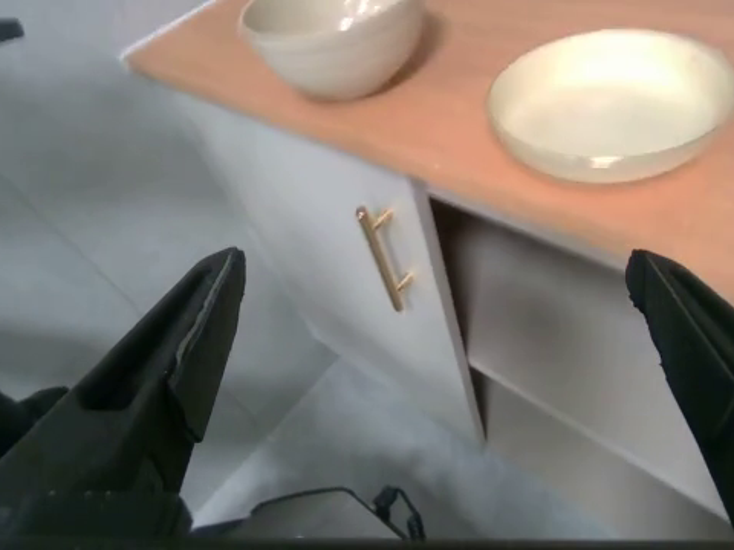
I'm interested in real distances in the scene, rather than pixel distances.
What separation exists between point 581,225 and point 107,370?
9.67 inches

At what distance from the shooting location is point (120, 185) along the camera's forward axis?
681 mm

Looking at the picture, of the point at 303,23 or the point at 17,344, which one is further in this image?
the point at 17,344

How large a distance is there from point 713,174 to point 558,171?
85 millimetres

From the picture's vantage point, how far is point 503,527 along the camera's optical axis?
87.2cm

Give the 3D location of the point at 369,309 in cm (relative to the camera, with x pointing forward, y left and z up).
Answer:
(69.6, -0.4, -4.8)

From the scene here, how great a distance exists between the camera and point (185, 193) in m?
0.744

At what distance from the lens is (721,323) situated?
87mm

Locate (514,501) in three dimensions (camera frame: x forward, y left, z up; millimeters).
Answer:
(889, -269, -415)

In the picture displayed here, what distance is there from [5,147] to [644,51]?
642mm

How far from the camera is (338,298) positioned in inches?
29.95

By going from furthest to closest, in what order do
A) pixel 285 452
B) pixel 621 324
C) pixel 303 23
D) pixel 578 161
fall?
1. pixel 285 452
2. pixel 621 324
3. pixel 303 23
4. pixel 578 161

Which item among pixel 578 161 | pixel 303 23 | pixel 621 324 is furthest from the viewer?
pixel 621 324

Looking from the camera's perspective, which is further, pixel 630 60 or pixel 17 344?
pixel 17 344

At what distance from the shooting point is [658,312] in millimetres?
104

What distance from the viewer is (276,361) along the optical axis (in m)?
1.049

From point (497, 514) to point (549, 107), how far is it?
79.0 cm

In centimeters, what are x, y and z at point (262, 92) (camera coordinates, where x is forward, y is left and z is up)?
(44.1, 9.0, 15.9)

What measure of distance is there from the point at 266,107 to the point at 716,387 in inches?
16.02

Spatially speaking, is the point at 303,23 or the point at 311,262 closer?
the point at 303,23

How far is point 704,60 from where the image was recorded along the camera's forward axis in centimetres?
29.4

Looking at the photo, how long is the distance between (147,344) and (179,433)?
16 millimetres

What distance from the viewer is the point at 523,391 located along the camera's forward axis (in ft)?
1.968
